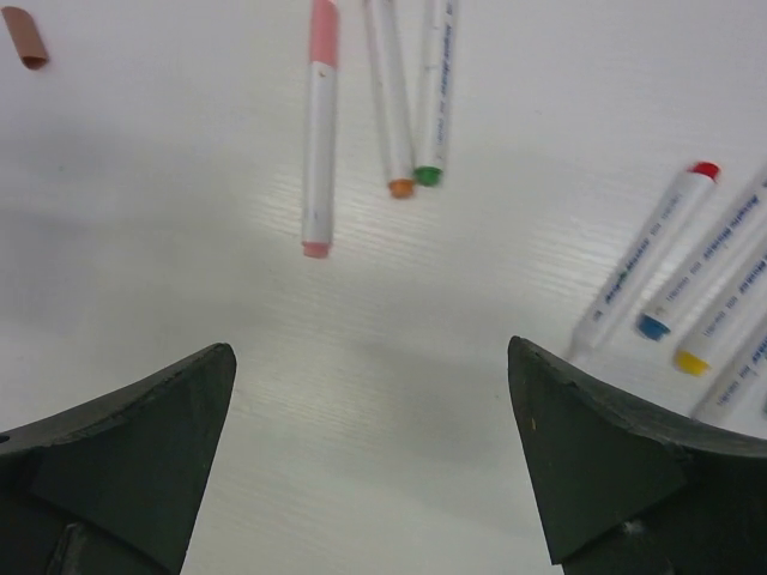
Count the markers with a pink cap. One
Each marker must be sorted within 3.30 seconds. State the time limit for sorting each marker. 3.30 seconds
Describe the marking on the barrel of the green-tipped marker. Dark printed lettering
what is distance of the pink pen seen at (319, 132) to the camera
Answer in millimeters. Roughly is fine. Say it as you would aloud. Two hundred twenty-nine millimetres
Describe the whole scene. Several white-barrelled markers with different coloured ends lie on a pale surface, some near the top middle and others along the right side. A small brown piece sits in the top left corner. Two dark gripper fingers reach in from the bottom of the view.
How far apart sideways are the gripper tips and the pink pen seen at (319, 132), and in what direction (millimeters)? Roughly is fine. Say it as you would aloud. Twenty-six millimetres left
